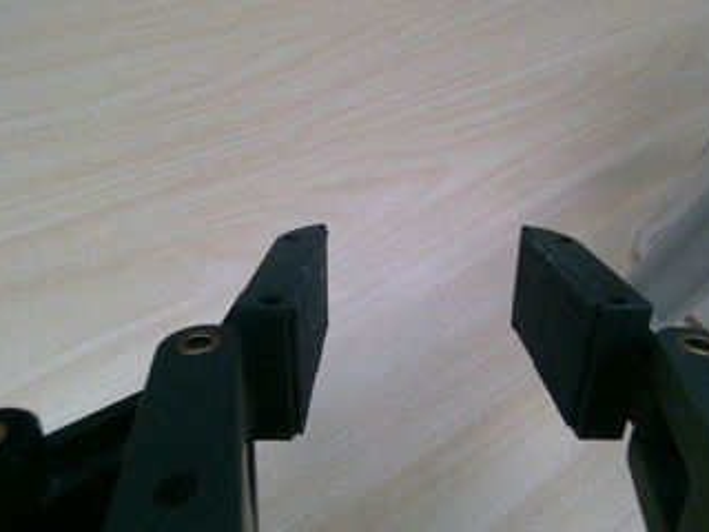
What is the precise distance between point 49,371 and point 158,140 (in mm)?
117

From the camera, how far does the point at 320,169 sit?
9.09 inches

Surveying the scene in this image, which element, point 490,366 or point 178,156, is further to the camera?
point 178,156

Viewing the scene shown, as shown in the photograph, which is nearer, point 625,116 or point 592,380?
point 592,380

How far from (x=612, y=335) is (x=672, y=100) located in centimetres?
27.6

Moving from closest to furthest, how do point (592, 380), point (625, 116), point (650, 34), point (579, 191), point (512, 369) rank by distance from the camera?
point (592, 380) → point (512, 369) → point (579, 191) → point (625, 116) → point (650, 34)

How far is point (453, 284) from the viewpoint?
19.6 centimetres

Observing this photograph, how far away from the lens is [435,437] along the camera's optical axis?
0.160m

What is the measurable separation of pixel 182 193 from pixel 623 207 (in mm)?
207

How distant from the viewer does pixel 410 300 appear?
7.50 inches

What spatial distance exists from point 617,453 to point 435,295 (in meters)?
0.085

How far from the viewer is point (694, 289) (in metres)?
0.143

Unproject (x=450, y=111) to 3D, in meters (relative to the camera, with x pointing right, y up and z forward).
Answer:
(0.053, 0.084, 0.260)

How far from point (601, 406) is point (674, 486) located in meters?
0.018

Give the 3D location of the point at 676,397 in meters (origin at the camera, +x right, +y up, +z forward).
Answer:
(0.044, -0.018, 0.062)

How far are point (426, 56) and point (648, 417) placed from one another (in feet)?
0.873

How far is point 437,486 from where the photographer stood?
0.151 metres

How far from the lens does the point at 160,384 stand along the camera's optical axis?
0.068 meters

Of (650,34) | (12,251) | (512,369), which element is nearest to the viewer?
(512,369)

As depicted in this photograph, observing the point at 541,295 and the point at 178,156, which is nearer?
the point at 541,295

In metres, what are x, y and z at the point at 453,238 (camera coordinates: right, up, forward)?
(0.044, 0.012, 0.209)

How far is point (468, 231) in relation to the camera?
21.2cm

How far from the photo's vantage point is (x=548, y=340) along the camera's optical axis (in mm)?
93
